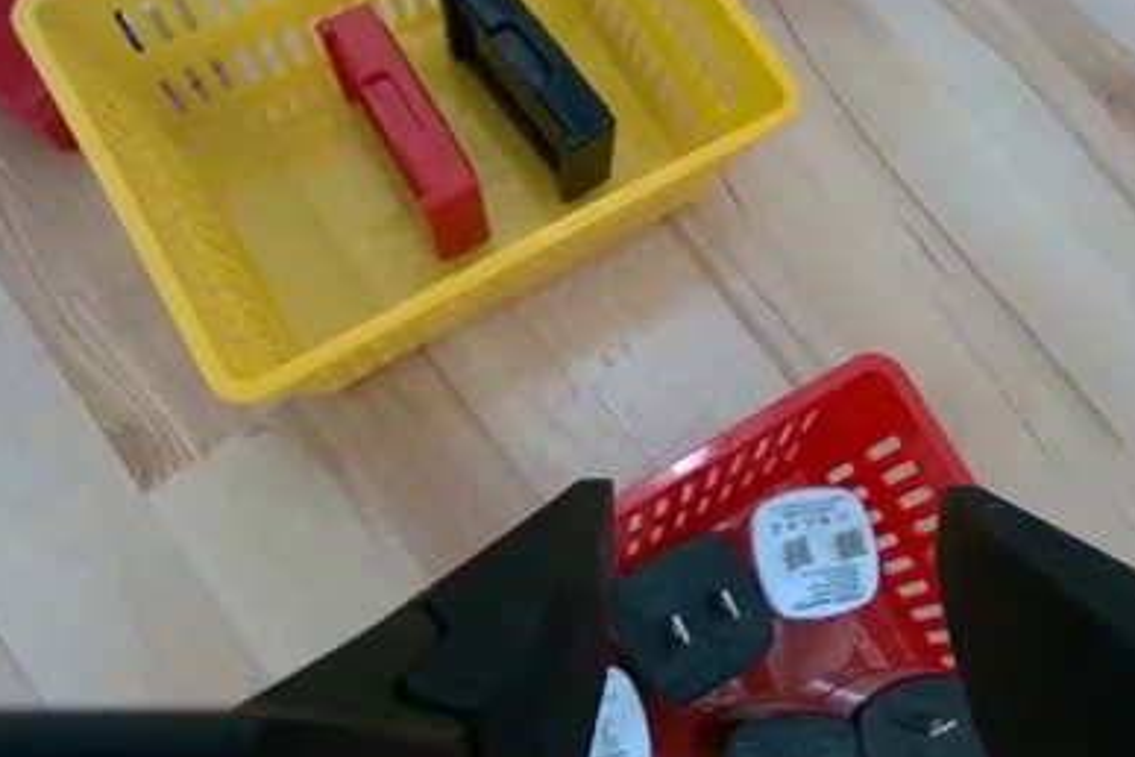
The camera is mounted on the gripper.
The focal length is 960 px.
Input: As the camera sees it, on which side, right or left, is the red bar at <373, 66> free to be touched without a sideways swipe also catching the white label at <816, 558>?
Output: Left
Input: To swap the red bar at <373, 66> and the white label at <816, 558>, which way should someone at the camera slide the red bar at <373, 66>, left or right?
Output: Right
